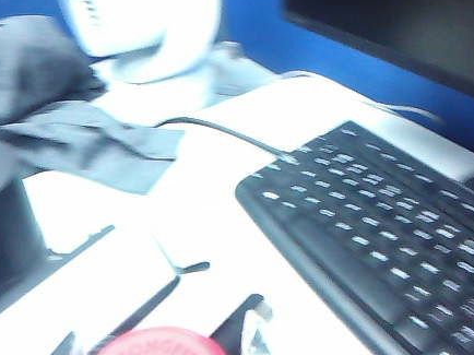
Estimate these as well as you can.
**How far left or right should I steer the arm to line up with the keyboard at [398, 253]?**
Right 5.7 inches.

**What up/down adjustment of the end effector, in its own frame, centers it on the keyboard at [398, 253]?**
Down 7.1 inches.

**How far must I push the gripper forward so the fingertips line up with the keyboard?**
Roughly 8.3 inches.

